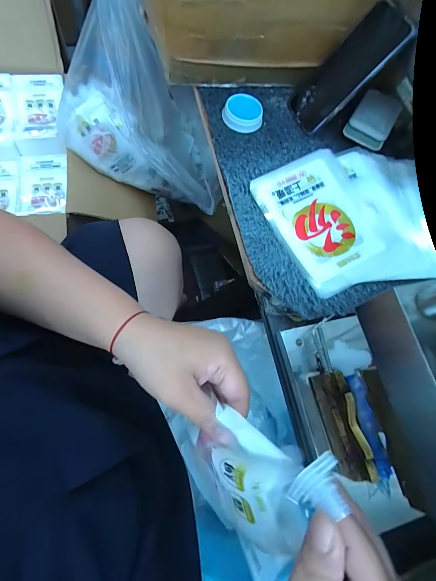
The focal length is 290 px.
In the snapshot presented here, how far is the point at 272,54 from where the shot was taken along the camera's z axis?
0.43m

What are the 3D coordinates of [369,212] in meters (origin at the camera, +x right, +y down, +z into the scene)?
(0.209, -0.108, 0.406)

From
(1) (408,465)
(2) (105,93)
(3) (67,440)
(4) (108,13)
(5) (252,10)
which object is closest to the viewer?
(1) (408,465)

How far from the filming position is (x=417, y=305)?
0.19 meters

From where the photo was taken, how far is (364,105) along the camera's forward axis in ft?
1.53

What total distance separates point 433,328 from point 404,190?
316 millimetres

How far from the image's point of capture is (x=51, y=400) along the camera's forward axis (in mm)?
274

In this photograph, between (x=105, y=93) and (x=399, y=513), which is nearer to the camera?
(x=399, y=513)

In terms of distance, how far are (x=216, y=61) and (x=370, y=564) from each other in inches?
21.95

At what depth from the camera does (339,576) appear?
0.15m

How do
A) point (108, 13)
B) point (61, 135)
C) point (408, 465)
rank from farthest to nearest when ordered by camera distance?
point (61, 135), point (108, 13), point (408, 465)

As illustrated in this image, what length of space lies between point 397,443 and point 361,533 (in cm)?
8.9

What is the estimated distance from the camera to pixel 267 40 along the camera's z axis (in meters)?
0.41

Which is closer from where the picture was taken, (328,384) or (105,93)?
(328,384)

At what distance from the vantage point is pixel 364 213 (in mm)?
406

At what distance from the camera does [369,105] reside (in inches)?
18.35

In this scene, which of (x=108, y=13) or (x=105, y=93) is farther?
(x=105, y=93)

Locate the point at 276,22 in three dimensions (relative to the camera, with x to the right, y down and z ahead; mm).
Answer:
(77, -355, 388)

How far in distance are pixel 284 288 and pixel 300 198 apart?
136 millimetres

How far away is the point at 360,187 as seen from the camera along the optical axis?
419 millimetres

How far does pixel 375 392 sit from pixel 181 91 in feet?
2.22

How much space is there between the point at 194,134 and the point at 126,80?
0.633 feet

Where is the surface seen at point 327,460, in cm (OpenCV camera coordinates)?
(6.7, 10.4, 17.9)
